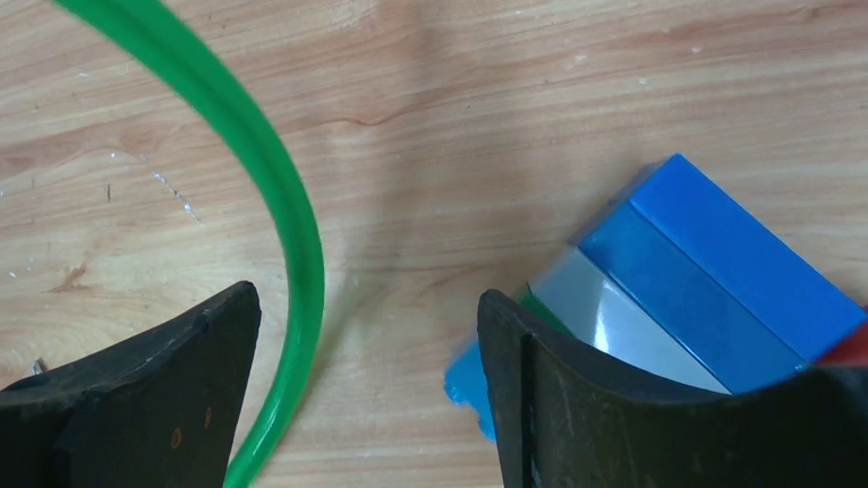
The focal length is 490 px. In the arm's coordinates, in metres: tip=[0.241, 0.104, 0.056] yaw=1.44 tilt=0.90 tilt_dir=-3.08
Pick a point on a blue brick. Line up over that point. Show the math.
Blue brick: at (725, 259)
Where the gripper would land: (396, 281)
Gap right in the picture ≈ 0.101 m
Gap up in the picture ≈ 0.010 m
Picture right, in the arm's axes = (cos(yaw), sin(yaw)) = (cos(1.44), sin(1.44)) = (0.130, 0.991)
Picture up, in the arm's axes = (-sin(yaw), cos(yaw)) = (-0.991, 0.130)
Move = gap right · picture right + gap up · picture up = 0.101 · (0.130, 0.991) + 0.010 · (-0.991, 0.130) = (0.003, 0.101) m
Goal = tip + move = (0.241, 0.104) + (0.003, 0.101) = (0.244, 0.205) m
Length of the move = √(0.003² + 0.101²) = 0.101 m
Already lined up (within 0.02 m)? 0.101 ≥ 0.02, so no
